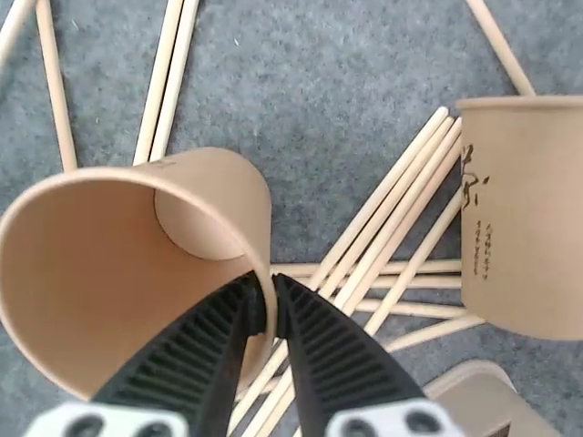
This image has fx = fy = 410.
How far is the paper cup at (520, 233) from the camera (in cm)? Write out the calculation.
Real size: about 8.4 cm
Edge pixels: (520, 97), (520, 332)
Size in the image = 332 - 97 = 235 px
Depth = focal length * real size / size in the image = 410 * 8.4 / 235 = 14.7 cm
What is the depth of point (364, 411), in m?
0.080
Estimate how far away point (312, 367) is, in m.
0.096
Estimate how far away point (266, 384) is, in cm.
20.6
